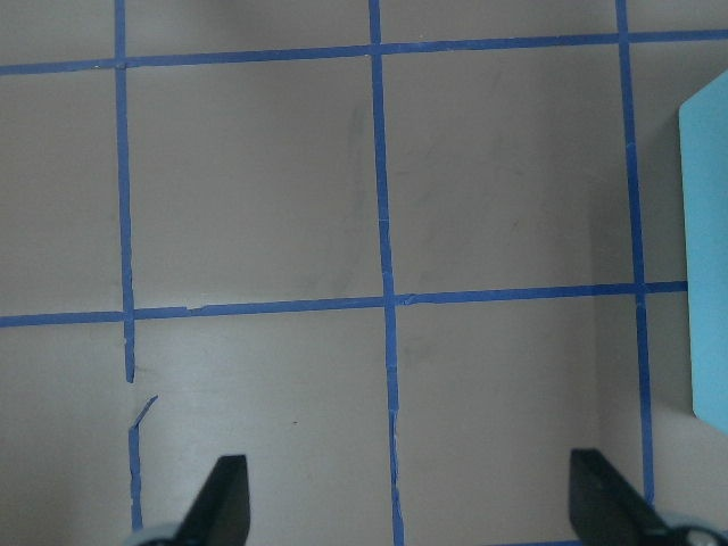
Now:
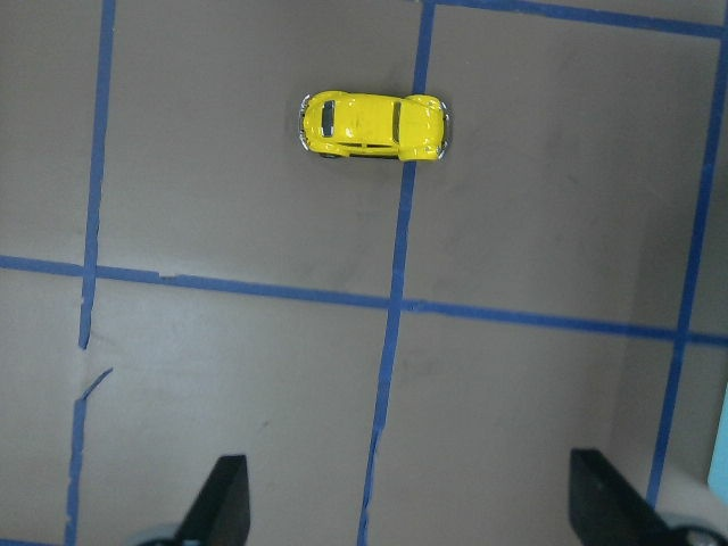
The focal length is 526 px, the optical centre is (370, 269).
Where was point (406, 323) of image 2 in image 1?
[402, 316]
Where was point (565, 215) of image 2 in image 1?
[519, 203]
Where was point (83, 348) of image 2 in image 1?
[130, 382]
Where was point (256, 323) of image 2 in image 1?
[274, 337]
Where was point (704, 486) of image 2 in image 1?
[692, 415]
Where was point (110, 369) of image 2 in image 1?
[156, 396]
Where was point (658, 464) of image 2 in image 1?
[644, 406]
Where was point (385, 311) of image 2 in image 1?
[381, 308]
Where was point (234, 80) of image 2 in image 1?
[228, 139]
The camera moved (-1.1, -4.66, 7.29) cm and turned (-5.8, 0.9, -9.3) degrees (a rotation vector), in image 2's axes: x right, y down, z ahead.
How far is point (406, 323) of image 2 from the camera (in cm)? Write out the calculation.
Match in image 1: (402, 316)
Lens distortion: small
With the camera's turn undone = (402, 316) rotated by (5.8, -0.9, 9.3) degrees = (390, 267)
Shift in y = 267 - 323 = -56 px
Pixels from centre = 267 - 269 = -2 px
Depth = (focal length * move down - pixels from centre * move ahead) / shift = (526 * (-4.66) - (-2) * 7.29) / (-56) = (-2451.16 - (-14.58)) / (-56) = -2436.58 / (-56) = 43.5 cm
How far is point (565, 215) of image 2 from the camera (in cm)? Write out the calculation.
Match in image 1: (519, 203)
Lens distortion: small
With the camera's turn undone = (519, 203) rotated by (5.8, -0.9, 9.3) degrees = (526, 173)
Shift in y = 173 - 215 = -42 px
Pixels from centre = 173 - 269 = -96 px
Depth = (focal length * move down - pixels from centre * move ahead) / shift = (526 * (-4.66) - (-96) * 7.29) / (-42) = (-2451.16 - (-699.84)) / (-42) = -1751.32 / (-42) = 41.7 cm
